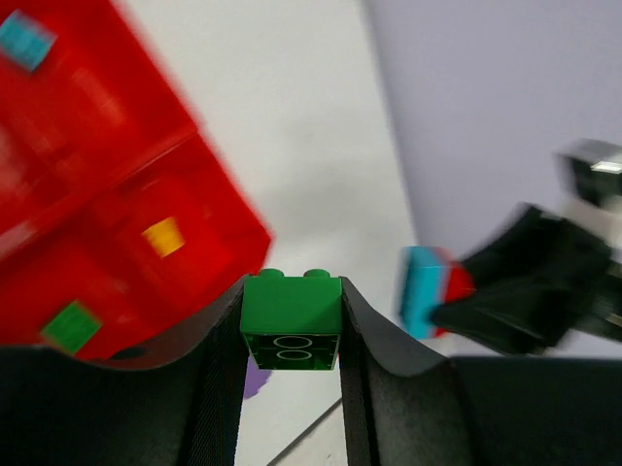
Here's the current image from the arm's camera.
In terms of distance to the camera, between point x=239, y=123 and point x=365, y=302 the larger belongs to point x=239, y=123.
The segment joining point x=239, y=123 and point x=497, y=293 has a length of 36.8 cm.
From where the picture was taken, point x=94, y=16 is about 32.0 cm away.
Of the pair point x=78, y=155 and point x=202, y=240, the one farther out is point x=202, y=240.
The depth of point x=497, y=293 is 26.3 cm.
The straight-line distance between point x=566, y=305 and point x=94, y=16 is 43.4 cm.
The depth at point x=566, y=305 is 25.9 cm.
